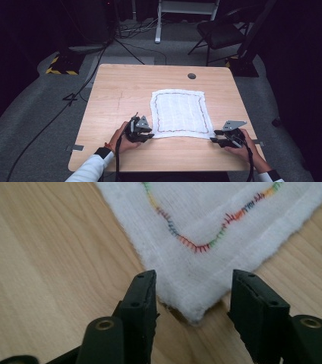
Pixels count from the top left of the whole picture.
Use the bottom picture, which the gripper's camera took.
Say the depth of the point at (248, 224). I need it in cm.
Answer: About 13.1 cm from the camera.
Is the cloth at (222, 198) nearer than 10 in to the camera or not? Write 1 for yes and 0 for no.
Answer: 1
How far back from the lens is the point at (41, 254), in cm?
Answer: It's roughly 12.9 cm from the lens.
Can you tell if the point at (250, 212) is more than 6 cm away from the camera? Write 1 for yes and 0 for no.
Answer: 1
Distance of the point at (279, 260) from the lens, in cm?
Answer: Roughly 12.1 cm from the viewpoint.
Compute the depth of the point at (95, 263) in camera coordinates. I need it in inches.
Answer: Close to 4.9 in.
